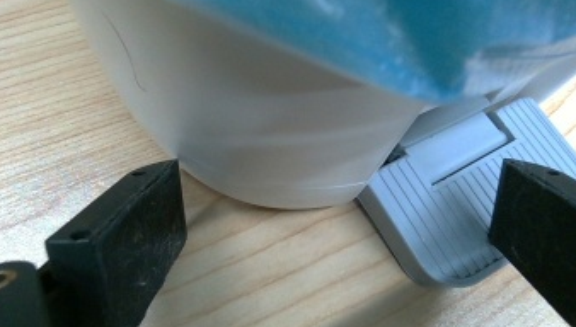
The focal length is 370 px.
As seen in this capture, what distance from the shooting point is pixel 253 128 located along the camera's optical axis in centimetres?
7.5

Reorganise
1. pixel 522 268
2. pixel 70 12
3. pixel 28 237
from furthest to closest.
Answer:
pixel 70 12
pixel 28 237
pixel 522 268

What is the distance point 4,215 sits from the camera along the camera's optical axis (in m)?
0.102

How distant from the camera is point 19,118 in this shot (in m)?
0.117

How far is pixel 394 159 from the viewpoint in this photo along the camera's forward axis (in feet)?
0.352

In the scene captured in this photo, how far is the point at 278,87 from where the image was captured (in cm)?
6.4

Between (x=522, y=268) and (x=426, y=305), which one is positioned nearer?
(x=522, y=268)

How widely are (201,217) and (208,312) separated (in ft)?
0.086

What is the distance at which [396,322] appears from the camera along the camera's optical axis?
0.321ft

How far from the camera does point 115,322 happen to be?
0.063 metres

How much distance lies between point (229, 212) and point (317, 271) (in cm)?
3.1

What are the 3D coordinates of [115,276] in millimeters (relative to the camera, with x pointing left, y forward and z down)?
(29, 63, 19)

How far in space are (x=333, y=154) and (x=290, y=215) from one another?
3.5cm

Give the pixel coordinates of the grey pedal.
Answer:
[459,210]

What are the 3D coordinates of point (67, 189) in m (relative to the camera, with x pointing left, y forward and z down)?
(0.063, 0.107, 0.007)

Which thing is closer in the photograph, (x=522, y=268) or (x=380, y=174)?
(x=522, y=268)

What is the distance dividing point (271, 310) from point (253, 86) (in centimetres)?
6.1

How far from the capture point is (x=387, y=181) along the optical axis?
4.09 inches
